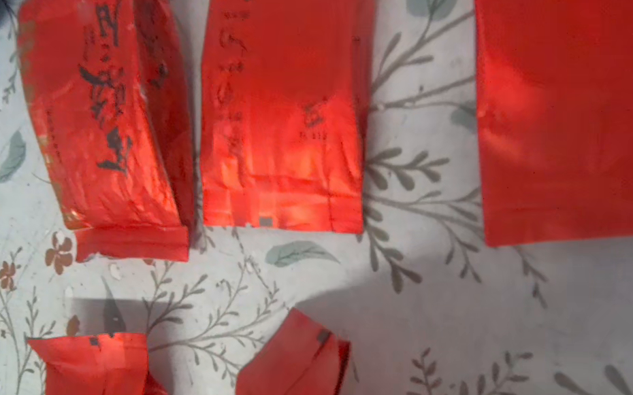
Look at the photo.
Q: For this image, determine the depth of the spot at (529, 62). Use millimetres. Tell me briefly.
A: 110 mm from the camera.
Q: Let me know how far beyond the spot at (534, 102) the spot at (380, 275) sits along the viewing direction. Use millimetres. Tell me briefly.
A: The spot at (380, 275) is 20 mm farther back.
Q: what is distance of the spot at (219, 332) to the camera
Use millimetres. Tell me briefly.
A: Maybe 151 mm.
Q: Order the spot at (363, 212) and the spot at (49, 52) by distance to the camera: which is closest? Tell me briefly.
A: The spot at (363, 212) is closer.
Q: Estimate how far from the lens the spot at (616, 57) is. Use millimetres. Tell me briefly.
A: Roughly 105 mm.
